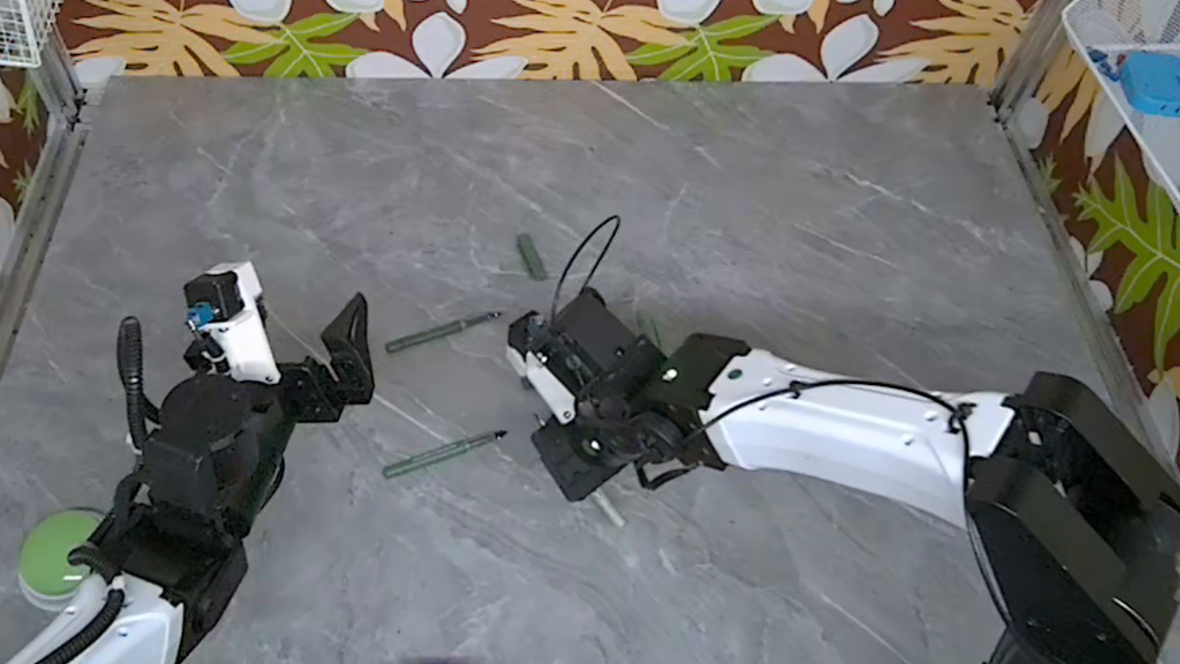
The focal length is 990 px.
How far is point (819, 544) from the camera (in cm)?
88.4
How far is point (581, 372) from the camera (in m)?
0.715
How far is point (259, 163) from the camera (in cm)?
116.8
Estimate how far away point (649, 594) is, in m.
0.858
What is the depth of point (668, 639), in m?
0.833
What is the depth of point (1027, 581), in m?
0.477
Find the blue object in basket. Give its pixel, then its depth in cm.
(1157, 80), 87.2 cm
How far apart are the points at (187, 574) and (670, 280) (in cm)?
60.1
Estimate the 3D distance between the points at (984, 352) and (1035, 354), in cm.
5.1
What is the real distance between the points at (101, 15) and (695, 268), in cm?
75.0
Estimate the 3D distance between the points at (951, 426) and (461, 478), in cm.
51.0
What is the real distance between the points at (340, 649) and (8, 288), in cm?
57.0
